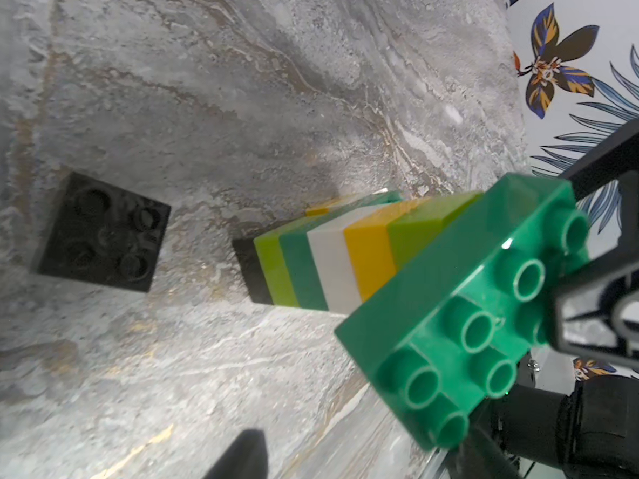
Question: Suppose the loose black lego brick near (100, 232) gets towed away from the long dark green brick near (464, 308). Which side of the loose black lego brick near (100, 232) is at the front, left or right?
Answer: left

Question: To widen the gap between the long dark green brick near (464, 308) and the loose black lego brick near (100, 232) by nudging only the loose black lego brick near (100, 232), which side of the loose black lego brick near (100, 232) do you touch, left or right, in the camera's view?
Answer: right

